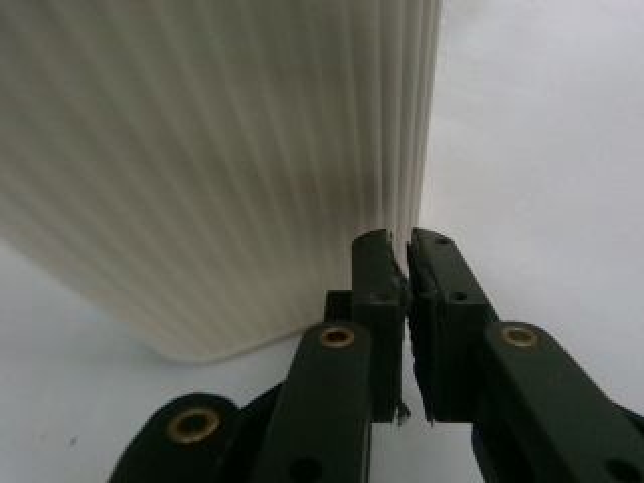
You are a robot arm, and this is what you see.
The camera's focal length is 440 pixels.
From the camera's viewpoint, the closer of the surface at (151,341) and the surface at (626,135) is the surface at (151,341).
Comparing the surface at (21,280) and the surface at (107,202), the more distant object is the surface at (21,280).
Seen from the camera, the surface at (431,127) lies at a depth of one hundred eighty-one millimetres.
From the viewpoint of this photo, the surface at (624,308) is one hundred thirty-one millimetres away.
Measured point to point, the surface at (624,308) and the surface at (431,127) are ninety-nine millimetres apart.
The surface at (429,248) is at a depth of ninety-two millimetres.
